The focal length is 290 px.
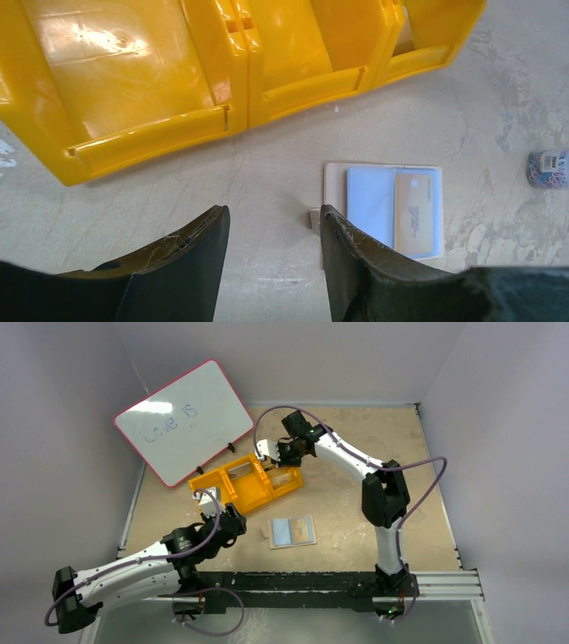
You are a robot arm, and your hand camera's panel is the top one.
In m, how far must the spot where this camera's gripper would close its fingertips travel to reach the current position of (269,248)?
0.11

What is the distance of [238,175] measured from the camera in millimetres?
243

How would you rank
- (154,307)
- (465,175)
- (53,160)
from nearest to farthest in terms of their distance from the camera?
1. (154,307)
2. (53,160)
3. (465,175)

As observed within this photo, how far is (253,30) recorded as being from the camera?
0.543 feet

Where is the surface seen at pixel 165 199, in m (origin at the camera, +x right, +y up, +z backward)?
(-0.095, -0.028, -0.219)

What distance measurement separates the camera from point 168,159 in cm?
22.2

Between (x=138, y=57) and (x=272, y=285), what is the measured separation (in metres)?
0.21

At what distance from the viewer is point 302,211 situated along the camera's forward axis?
0.872 ft

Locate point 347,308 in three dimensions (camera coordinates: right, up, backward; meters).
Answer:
(0.017, -0.043, -0.085)

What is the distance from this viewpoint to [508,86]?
40.2 centimetres

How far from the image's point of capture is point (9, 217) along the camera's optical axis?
0.18m

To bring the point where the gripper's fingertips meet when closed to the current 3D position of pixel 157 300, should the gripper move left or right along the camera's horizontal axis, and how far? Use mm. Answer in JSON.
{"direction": "left", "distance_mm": 23}

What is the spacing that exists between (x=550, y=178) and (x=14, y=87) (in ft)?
1.80

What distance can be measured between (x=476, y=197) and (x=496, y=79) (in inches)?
6.60

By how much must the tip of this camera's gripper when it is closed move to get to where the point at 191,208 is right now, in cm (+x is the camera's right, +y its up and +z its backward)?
(-6.9, -1.0, -7.8)

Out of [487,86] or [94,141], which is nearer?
[94,141]

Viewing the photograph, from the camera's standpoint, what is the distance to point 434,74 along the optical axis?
0.34 metres

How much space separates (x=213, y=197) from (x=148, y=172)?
0.05m

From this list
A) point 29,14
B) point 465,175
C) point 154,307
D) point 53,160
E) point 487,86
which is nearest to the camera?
point 154,307

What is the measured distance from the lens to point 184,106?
0.23m

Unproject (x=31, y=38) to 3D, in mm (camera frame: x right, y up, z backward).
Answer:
(-162, 79, -180)

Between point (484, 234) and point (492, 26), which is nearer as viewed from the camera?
point (484, 234)

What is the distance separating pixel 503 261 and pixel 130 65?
0.48 meters

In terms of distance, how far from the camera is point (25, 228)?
0.18 metres

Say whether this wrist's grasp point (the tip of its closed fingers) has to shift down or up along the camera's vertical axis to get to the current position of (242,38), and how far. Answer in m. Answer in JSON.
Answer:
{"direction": "up", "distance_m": 0.096}

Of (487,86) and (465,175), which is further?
(487,86)

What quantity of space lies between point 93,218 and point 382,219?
0.25 meters
